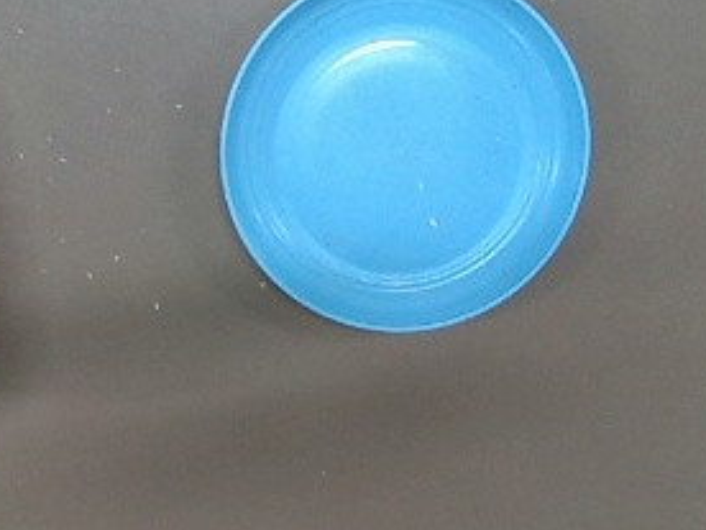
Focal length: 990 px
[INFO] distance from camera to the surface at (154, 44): 54.1 centimetres
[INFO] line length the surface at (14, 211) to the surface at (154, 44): 12.5 centimetres
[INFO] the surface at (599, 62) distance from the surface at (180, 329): 27.9 centimetres
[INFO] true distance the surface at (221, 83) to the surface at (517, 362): 23.7 centimetres
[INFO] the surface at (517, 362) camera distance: 59.9 centimetres
